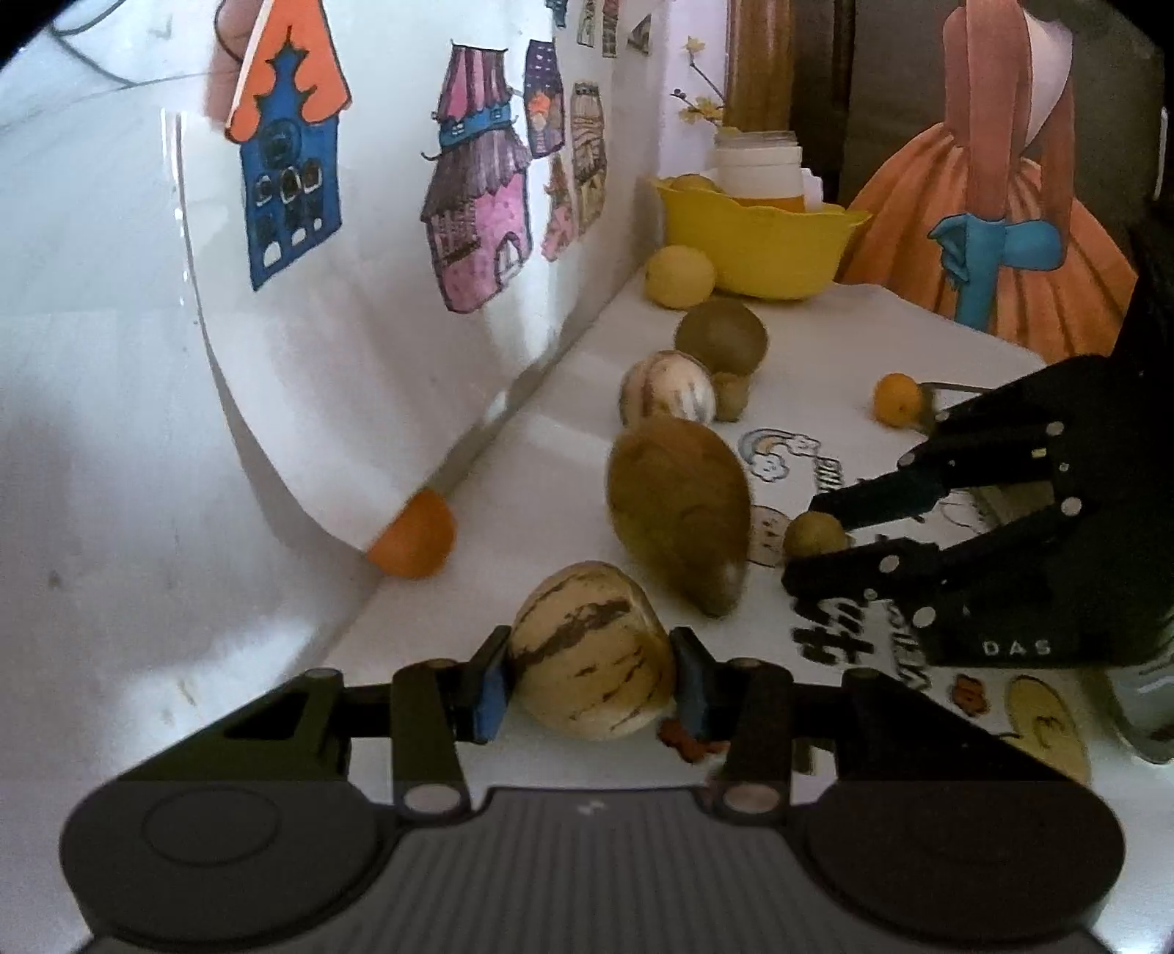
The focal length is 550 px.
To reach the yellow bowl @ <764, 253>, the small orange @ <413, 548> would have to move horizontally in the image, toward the right.
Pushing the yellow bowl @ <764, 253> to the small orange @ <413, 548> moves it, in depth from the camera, closer
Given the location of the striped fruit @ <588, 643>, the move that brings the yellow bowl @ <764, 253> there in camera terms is 5.9 inches to the left, 10.0 inches down and 11.6 inches back.
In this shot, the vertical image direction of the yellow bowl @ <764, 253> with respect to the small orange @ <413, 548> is up.
